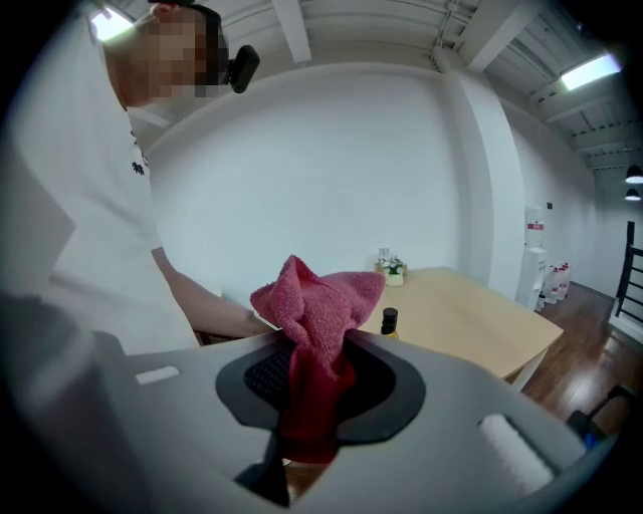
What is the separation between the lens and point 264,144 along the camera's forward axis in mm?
1068

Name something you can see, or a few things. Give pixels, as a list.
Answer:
- cloth (319, 300)

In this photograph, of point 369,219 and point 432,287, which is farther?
point 369,219

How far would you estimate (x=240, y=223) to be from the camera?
1.217 m

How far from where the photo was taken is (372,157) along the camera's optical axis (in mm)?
1022

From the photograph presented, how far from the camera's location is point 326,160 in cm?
106.0

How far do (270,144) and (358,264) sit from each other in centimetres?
123.5

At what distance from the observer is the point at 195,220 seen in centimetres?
125.8

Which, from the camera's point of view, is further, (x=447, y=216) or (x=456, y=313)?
(x=447, y=216)

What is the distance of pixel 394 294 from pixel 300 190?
0.981m

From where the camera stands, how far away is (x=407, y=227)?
109.7 cm

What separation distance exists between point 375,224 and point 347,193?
0.320 m

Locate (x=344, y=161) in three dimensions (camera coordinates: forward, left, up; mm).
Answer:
(1050, -160, 714)

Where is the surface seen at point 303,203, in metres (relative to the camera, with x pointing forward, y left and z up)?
(1.140, 0.149, 0.398)

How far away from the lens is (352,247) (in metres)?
1.169

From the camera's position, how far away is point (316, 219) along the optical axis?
1153 millimetres

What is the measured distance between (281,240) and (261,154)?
75.9cm

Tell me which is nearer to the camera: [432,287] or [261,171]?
[432,287]
